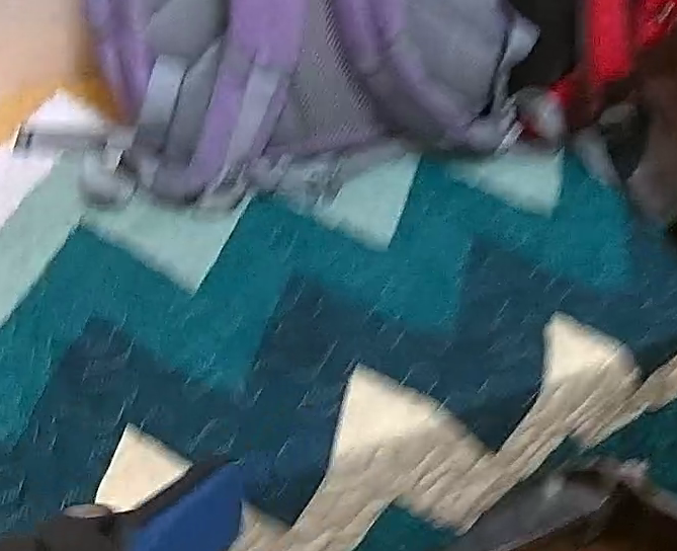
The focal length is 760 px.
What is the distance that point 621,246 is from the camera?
577 mm

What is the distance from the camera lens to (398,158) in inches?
25.55

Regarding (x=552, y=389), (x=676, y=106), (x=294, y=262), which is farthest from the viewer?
(x=676, y=106)

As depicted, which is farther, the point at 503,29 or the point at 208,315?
the point at 503,29

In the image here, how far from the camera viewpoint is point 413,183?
62.6 cm

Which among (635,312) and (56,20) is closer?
(635,312)

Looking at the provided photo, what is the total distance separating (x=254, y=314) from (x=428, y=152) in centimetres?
23.8

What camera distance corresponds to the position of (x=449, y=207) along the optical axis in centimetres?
60.6

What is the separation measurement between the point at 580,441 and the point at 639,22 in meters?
0.357

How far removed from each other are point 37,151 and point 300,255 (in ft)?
0.915

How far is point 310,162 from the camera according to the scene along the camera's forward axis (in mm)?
617

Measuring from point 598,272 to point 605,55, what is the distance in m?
0.195

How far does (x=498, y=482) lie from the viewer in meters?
0.522

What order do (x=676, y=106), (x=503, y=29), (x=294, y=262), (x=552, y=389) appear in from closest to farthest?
1. (x=552, y=389)
2. (x=294, y=262)
3. (x=503, y=29)
4. (x=676, y=106)

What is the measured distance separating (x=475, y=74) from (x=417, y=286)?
0.213 m

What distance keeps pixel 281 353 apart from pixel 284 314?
0.119ft

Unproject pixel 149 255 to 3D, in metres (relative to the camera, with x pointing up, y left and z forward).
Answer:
(0.015, 0.142, 0.554)

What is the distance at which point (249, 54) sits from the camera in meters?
0.565

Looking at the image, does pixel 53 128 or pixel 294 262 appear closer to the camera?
pixel 294 262

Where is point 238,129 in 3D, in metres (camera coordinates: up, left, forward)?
(0.113, 0.080, 0.581)

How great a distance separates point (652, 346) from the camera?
506 millimetres

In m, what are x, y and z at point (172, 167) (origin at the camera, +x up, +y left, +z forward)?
(0.084, 0.133, 0.589)

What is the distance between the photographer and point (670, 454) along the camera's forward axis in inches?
24.05
